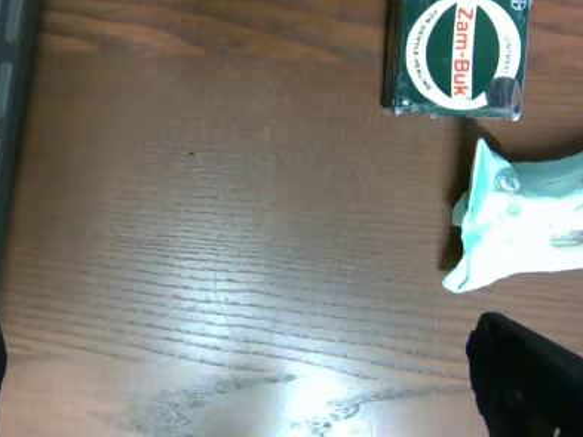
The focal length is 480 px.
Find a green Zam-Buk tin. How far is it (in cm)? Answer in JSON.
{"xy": [457, 31], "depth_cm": 23.2}
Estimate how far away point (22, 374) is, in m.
0.290
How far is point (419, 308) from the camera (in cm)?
27.1
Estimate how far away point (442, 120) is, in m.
0.260
